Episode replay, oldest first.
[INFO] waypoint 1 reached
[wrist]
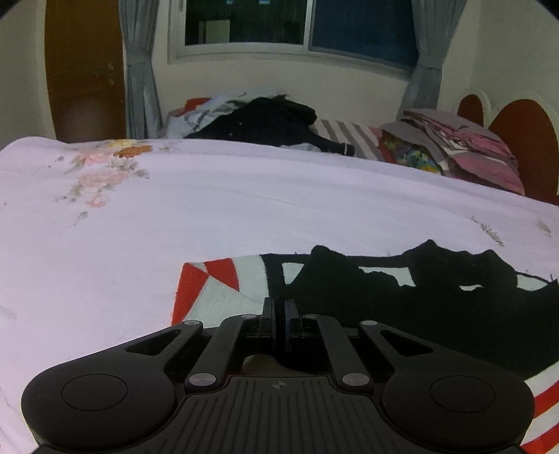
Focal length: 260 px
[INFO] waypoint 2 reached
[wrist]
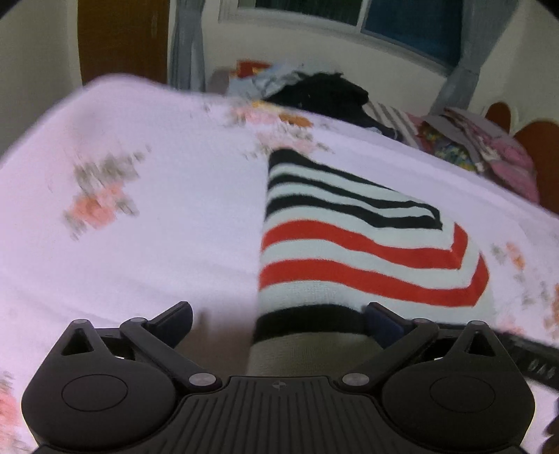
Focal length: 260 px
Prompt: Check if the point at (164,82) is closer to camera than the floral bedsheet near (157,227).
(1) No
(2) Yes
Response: 1

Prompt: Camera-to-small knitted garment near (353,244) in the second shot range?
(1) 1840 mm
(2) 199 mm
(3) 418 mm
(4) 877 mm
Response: 2

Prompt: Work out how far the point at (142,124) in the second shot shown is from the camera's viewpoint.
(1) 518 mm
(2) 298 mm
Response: 2

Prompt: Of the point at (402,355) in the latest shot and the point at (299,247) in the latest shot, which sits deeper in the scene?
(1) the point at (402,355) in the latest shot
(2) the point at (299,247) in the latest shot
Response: 2

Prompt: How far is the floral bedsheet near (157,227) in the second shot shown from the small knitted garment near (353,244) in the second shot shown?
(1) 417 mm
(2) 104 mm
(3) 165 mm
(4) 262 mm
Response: 3

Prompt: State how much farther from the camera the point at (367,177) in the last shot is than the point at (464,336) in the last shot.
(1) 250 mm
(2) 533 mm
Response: 1

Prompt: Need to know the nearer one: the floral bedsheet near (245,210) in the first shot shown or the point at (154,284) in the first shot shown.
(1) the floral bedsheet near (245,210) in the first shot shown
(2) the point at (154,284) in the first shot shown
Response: 2

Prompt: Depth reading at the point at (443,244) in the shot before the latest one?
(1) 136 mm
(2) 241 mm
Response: 2

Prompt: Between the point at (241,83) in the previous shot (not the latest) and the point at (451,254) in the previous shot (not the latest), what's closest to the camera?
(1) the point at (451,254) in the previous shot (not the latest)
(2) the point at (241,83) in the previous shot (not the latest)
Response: 1

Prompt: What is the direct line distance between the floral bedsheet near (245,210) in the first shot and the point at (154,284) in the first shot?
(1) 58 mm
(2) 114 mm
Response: 2

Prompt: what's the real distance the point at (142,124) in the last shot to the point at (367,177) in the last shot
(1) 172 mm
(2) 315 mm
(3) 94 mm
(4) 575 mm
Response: 2

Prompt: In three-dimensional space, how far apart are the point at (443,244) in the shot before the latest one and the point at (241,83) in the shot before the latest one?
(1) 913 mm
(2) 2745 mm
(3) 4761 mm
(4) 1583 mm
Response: 4

